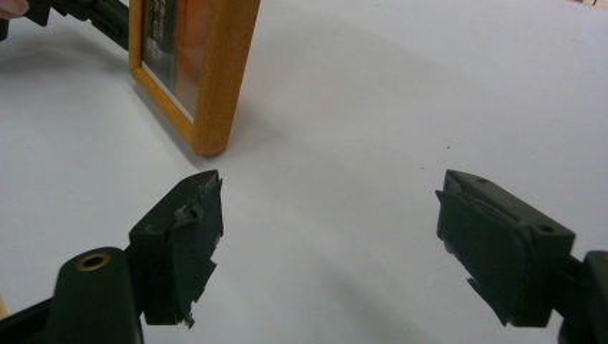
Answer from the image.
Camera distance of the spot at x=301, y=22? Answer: I'd estimate 31.4 centimetres.
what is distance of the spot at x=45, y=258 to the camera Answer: It's 16.5 centimetres away.
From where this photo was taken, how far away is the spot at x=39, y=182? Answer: Approximately 19.6 centimetres.
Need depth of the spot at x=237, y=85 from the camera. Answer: Close to 17.6 centimetres.
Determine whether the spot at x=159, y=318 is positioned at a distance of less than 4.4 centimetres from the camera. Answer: No
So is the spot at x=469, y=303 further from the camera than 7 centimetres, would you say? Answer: Yes
